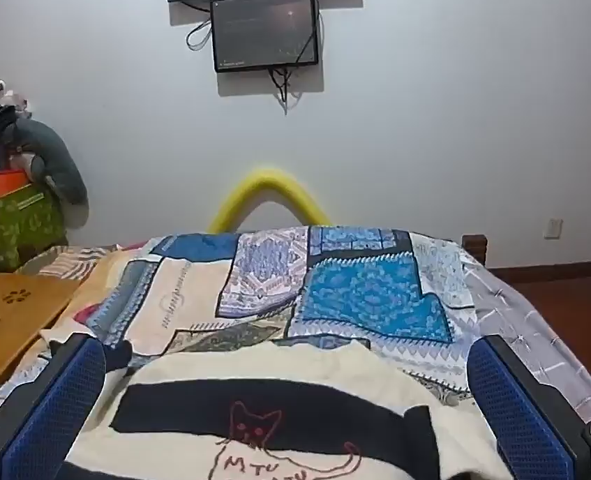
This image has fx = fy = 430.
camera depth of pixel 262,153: 1.7 m
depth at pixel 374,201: 1.7 m
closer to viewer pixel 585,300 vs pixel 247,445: pixel 247,445
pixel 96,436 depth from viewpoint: 0.4 m
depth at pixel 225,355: 0.5 m
